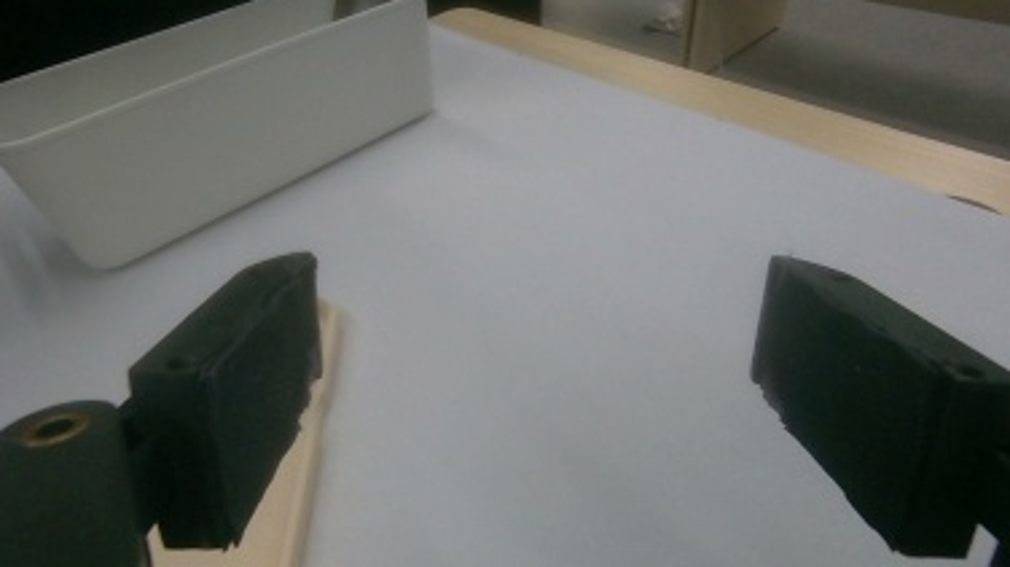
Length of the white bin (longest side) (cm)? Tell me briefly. Probably 25.5 centimeters.
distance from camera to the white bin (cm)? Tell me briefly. Its depth is about 32.1 centimeters.
